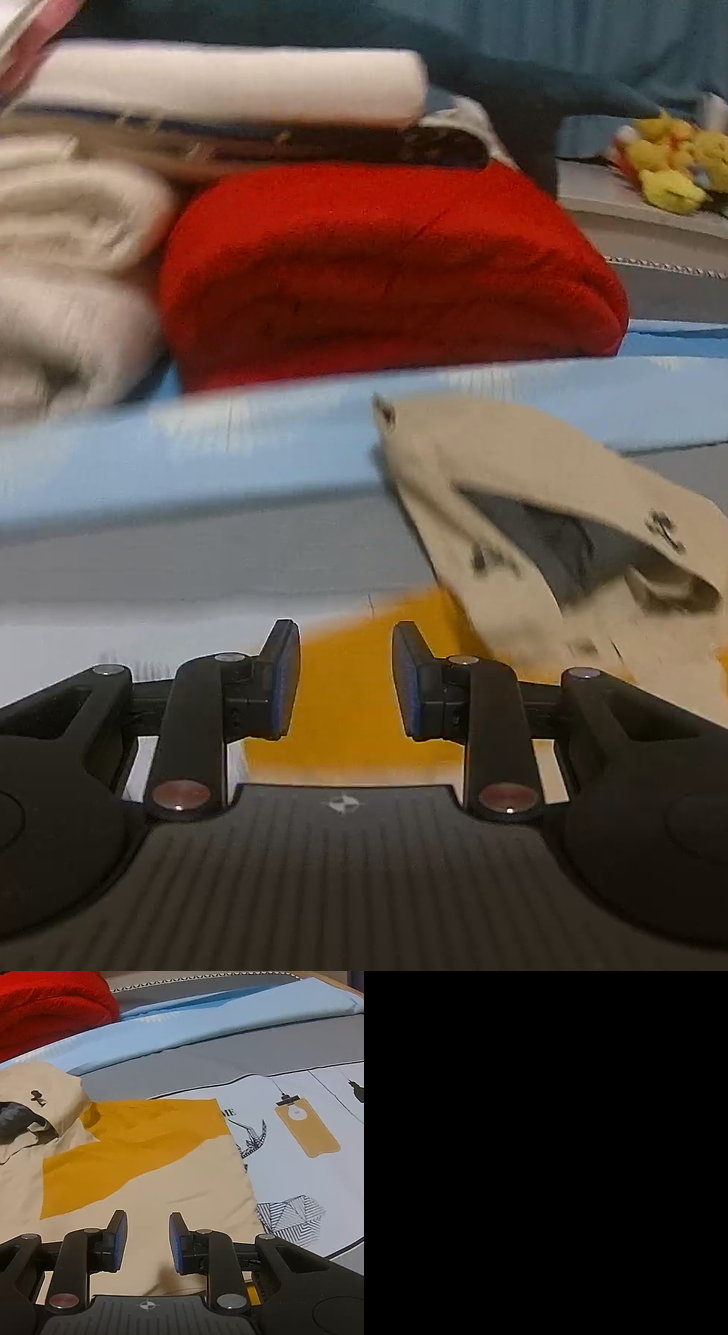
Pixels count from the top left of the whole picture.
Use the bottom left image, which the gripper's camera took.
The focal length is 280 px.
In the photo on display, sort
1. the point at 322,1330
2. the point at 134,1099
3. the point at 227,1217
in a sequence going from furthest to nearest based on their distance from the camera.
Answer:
1. the point at 134,1099
2. the point at 227,1217
3. the point at 322,1330

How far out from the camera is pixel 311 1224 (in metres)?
0.28

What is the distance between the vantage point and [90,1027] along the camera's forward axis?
0.62 metres

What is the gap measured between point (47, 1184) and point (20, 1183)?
0.143ft

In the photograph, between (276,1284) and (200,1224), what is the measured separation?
186mm

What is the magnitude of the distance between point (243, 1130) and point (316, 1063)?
25.5 cm

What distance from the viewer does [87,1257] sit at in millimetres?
78

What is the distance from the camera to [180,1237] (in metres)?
0.10

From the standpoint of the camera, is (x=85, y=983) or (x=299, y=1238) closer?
(x=299, y=1238)

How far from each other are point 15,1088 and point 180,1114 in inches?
12.31

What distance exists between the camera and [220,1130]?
33.7 centimetres

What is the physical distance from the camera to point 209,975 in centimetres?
100.5

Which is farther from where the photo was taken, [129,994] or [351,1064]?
[129,994]

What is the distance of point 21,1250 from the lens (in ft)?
0.24

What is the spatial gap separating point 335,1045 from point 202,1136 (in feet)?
1.49

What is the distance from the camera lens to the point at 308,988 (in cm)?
68.4

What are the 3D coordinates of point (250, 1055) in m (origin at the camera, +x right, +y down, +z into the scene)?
(0.139, -0.190, 0.528)

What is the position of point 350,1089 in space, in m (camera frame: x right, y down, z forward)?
(0.301, -0.110, 0.430)

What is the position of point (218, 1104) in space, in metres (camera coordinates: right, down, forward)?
(0.051, -0.066, 0.391)

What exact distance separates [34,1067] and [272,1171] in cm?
48.4

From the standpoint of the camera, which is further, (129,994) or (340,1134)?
(129,994)

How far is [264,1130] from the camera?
1.243ft

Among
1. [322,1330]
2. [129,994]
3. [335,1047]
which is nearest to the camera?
[322,1330]
